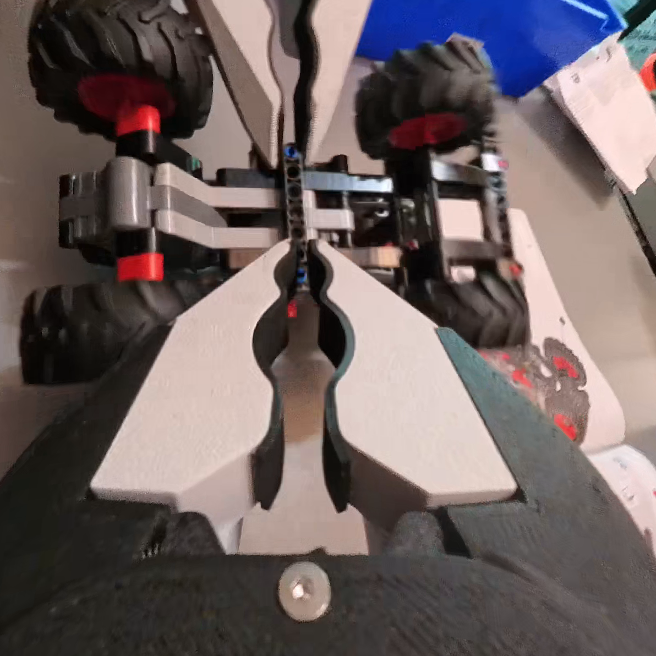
**Question:** Which one's nearer, the spot at pixel column 67, row 398 or the spot at pixel column 93, row 214?
**Answer:** The spot at pixel column 93, row 214

**Question:** Which one's nearer, the spot at pixel column 500, row 366 or the spot at pixel column 102, row 33?
**Answer:** The spot at pixel column 102, row 33

**Question:** Which one's nearer, the spot at pixel column 552, row 296 or the spot at pixel column 270, row 319?
**Answer:** The spot at pixel column 270, row 319

**Question:** the depth at the spot at pixel column 295, row 229?
**Answer:** 15.6 cm

**Question:** How far would I have to move to get from the spot at pixel column 552, row 296 to the spot at pixel column 500, row 366 in a straight line?
**Answer:** 10.9 cm

